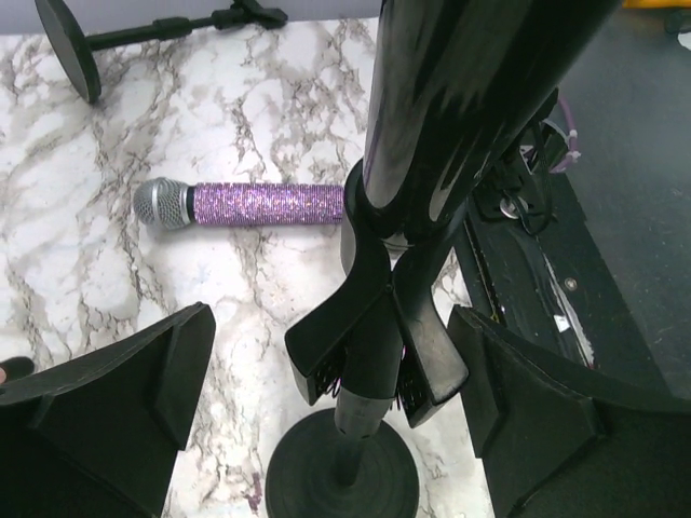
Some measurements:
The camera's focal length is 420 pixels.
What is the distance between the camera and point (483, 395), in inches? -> 4.5
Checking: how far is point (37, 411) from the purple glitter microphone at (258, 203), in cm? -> 34.5
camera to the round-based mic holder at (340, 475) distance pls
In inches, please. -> 11.6
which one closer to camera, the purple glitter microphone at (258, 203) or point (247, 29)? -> purple glitter microphone at (258, 203)
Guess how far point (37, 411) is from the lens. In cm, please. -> 6.6
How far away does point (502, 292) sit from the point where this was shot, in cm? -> 40.5
